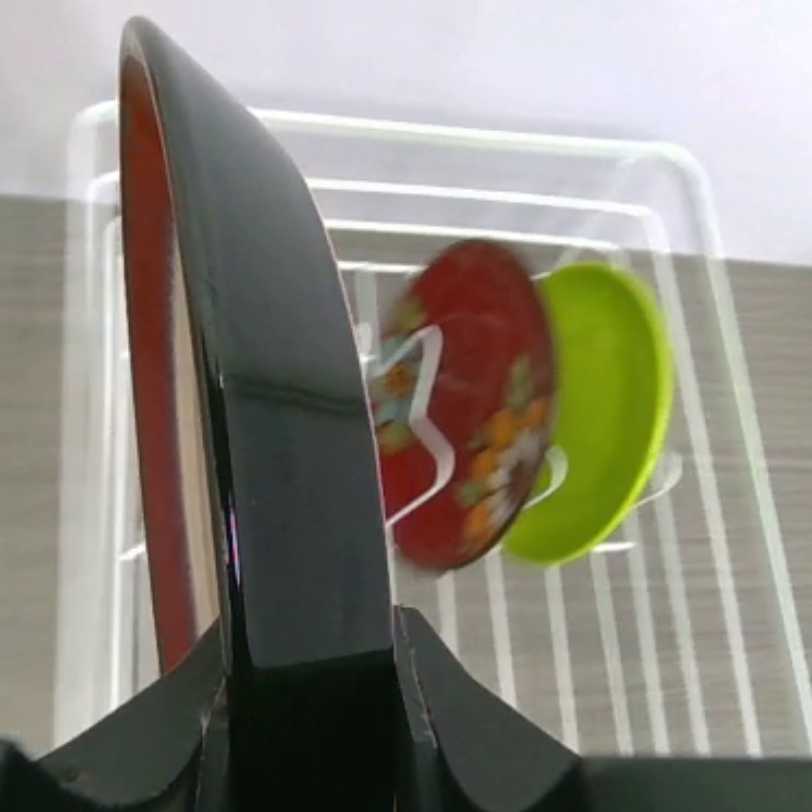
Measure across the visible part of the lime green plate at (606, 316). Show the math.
Real size ≈ 13.2 cm
Edge pixels: (576, 555), (614, 270)
Size in the image = sqrt((614 - 576)^2 + (555 - 270)^2) = 288 px
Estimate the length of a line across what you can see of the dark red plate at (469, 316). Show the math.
Real size ≈ 15.3 cm
Edge pixels: (462, 242), (462, 564)
Size in the image = 564 - 242 = 322 px
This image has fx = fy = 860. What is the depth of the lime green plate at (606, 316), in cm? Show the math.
Depth = focal length * real size / size in the image = 860 * 13.2 / 288 = 39.4 cm
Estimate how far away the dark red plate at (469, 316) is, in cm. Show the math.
Depth = focal length * real size / size in the image = 860 * 15.3 / 322 = 40.9 cm
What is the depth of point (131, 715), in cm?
9.3
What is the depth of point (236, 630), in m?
0.095
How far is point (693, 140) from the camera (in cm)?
47.7
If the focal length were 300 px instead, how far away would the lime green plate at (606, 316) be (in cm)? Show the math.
Depth = focal length * real size / size in the image = 300 * 13.2 / 288 = 13.8 cm
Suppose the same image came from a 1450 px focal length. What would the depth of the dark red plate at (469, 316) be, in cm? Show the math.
Depth = focal length * real size / size in the image = 1450 * 15.3 / 322 = 68.9 cm
